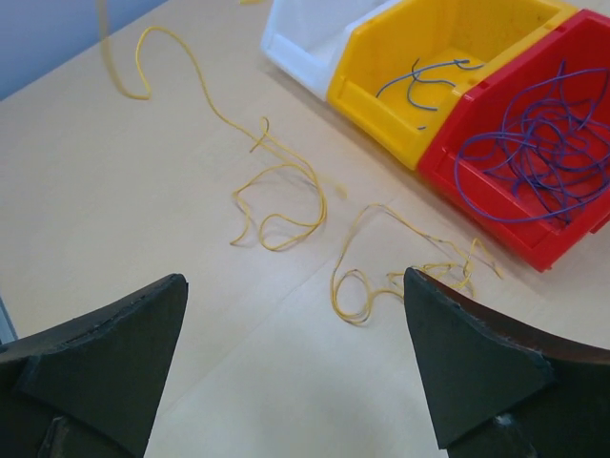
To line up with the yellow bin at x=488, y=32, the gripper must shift right.
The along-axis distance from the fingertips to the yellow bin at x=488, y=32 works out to 12 inches.
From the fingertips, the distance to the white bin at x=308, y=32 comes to 15 inches.
